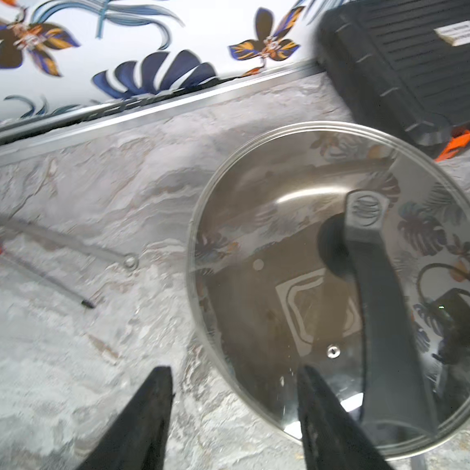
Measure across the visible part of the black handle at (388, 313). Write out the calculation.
Physical size: about 15.4 cm
Edges: (377, 193), (399, 424)
Size in pixels = sqrt((399 - 377)^2 + (424 - 193)^2) = 232 px
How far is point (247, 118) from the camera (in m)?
0.447
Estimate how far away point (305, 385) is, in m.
0.084
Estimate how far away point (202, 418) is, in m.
0.295
